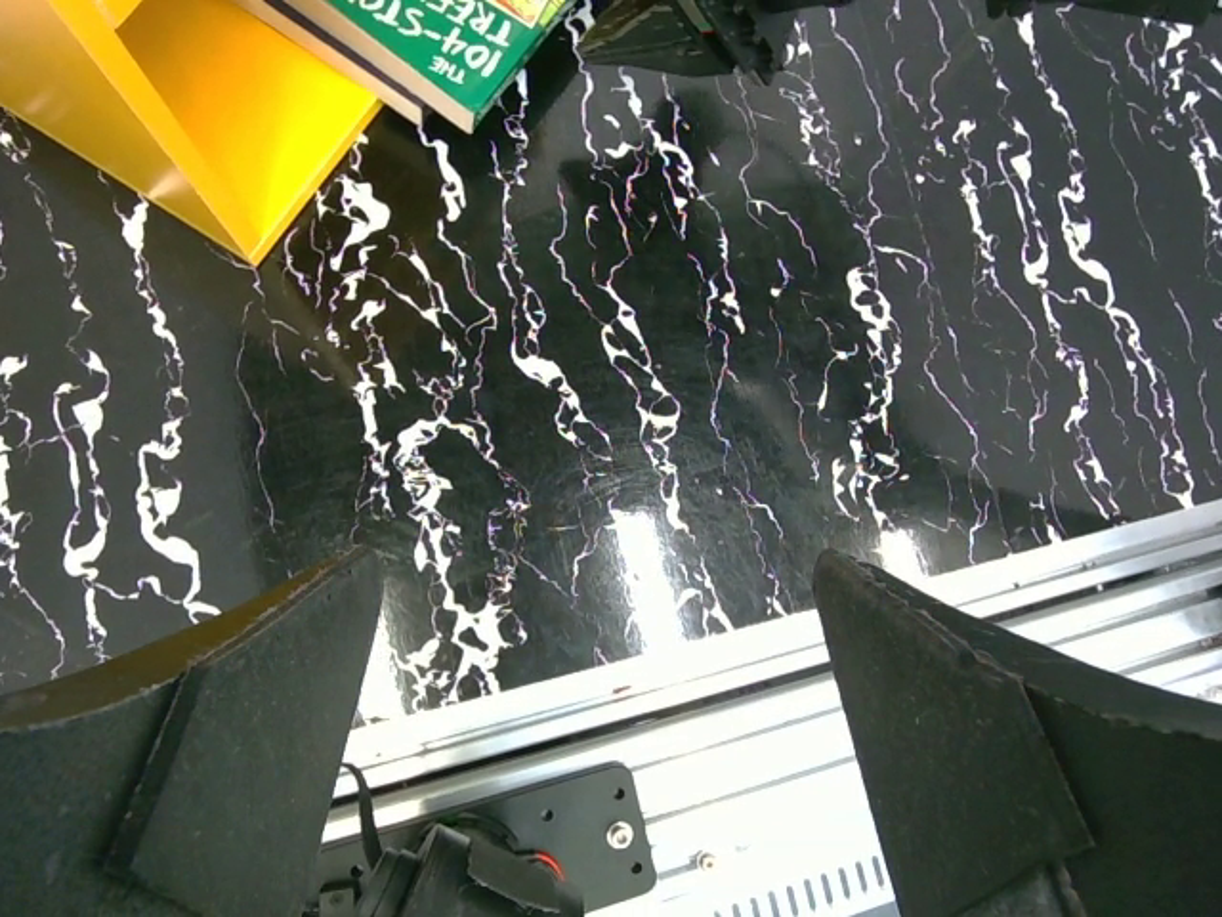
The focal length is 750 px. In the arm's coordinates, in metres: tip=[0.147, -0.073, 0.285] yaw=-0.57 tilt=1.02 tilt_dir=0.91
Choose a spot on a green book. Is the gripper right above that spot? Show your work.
Green book: at (451, 52)
Going straight down, the gripper lands at: (533, 571)
Gap right in the picture: about -0.055 m
Gap up in the picture: about 0.277 m
Picture right, in the arm's axes = (cos(yaw), sin(yaw)) = (cos(-0.57), sin(-0.57)) = (0.842, -0.540)
Picture up, in the arm's axes = (-sin(yaw), cos(yaw)) = (0.540, 0.842)
Move = gap right * picture right + gap up * picture up = -0.055 * (0.842, -0.540) + 0.277 * (0.540, 0.842) = (0.103, 0.263) m
Goal = tip + move = (0.147, -0.073) + (0.103, 0.263) = (0.250, 0.190) m
Distance to move = sqrt(0.103^2 + 0.263^2) = 0.282 m
Lined up (within 0.02 m)? 0.282 >= 0.02, so no
